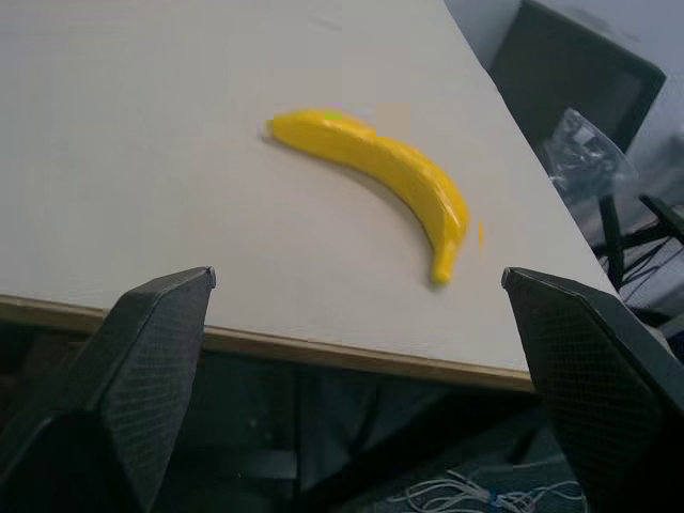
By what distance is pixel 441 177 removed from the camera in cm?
27.1

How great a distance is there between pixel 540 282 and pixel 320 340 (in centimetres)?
12.0

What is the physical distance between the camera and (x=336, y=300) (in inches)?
8.23

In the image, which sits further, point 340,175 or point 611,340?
point 340,175

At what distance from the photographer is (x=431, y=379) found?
0.221m

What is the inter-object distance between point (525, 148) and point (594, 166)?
55.7 cm

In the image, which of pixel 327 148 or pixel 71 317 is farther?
pixel 327 148

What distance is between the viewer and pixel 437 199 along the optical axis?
0.265m

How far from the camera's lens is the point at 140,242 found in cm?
19.3

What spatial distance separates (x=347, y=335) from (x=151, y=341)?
13.6cm

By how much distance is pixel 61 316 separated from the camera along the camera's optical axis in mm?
164

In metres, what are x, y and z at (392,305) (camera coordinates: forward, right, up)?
(0.220, 0.029, -0.027)

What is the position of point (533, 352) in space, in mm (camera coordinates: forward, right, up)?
(88, 41, -21)

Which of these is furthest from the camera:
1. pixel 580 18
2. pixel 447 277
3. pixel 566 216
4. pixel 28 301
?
pixel 580 18

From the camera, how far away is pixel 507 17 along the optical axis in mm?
874

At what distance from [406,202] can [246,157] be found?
0.109 metres

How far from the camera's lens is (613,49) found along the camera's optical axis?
2.684ft

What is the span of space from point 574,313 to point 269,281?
14.9cm

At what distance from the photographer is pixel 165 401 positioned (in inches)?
2.88

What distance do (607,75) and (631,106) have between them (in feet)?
0.259

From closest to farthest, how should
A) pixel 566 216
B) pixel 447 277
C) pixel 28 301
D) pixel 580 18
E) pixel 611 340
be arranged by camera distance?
pixel 611 340
pixel 28 301
pixel 447 277
pixel 566 216
pixel 580 18

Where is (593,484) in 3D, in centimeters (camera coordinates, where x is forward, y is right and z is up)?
(6.7, 4.1, -3.7)

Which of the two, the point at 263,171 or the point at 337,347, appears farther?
the point at 263,171
